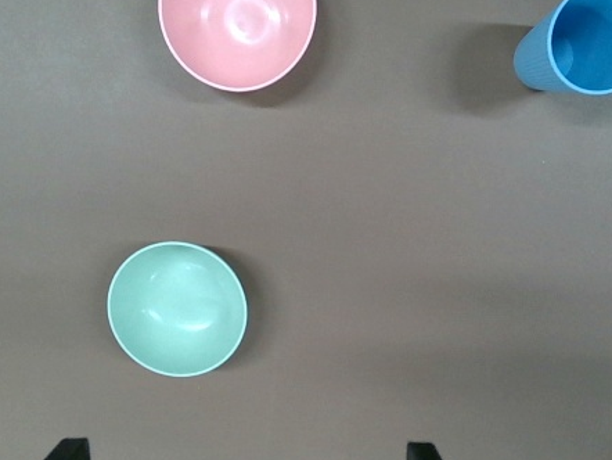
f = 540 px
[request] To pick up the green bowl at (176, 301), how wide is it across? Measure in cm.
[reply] That'd be about 13.7 cm.
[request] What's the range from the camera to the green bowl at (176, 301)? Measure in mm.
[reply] Approximately 561 mm.
